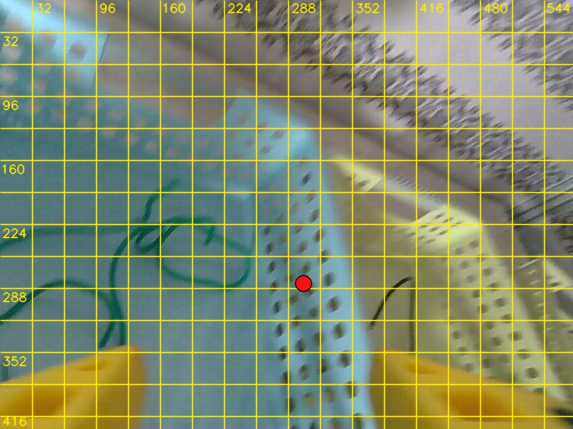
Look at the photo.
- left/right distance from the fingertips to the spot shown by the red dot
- right 2.9 cm
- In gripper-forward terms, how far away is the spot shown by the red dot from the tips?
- 13.1 cm
